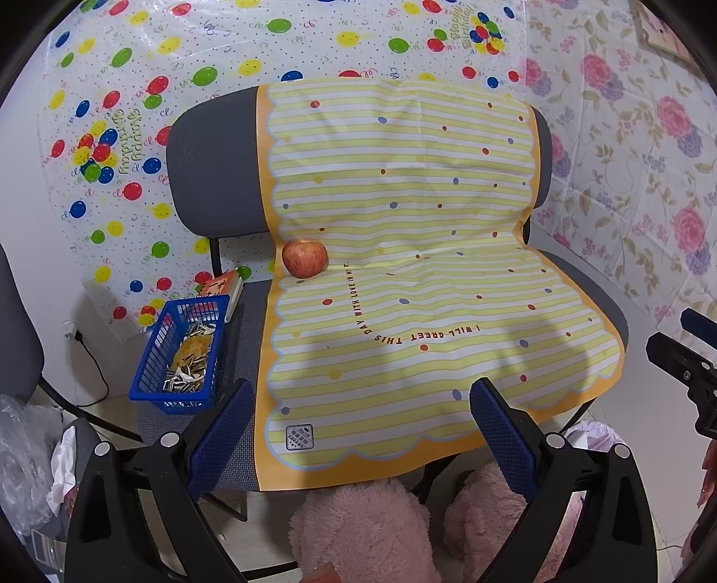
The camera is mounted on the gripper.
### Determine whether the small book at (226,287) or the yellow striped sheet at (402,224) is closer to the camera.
The small book is the nearer one.

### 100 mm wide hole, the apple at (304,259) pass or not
Yes

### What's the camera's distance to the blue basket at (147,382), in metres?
It's roughly 0.240 m from the lens.

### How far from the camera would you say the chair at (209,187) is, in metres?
About 0.399 m from the camera.

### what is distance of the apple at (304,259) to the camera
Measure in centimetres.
Approximately 45.7 cm.

